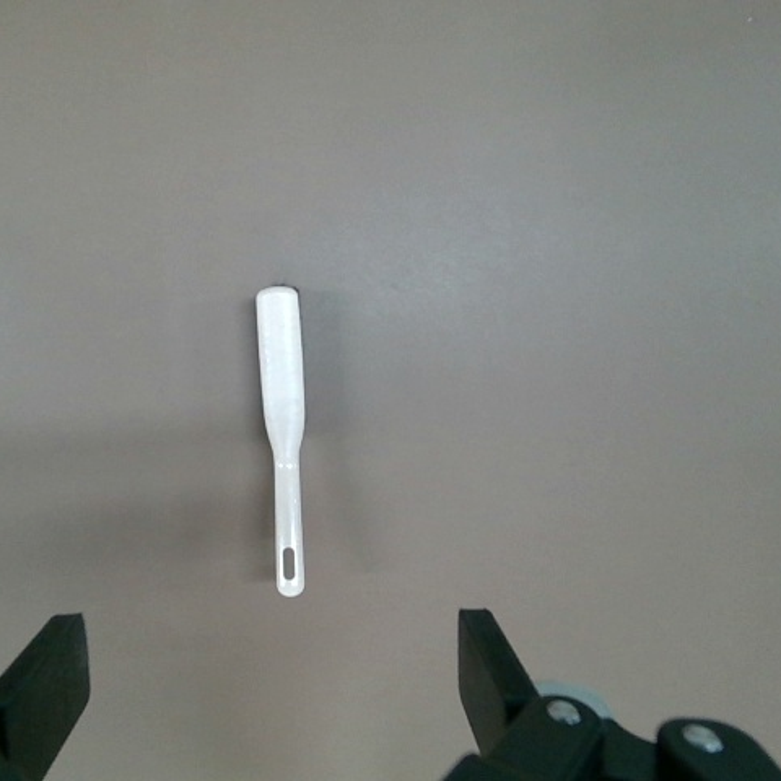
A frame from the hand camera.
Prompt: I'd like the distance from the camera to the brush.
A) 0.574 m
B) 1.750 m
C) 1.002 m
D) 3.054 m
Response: A)

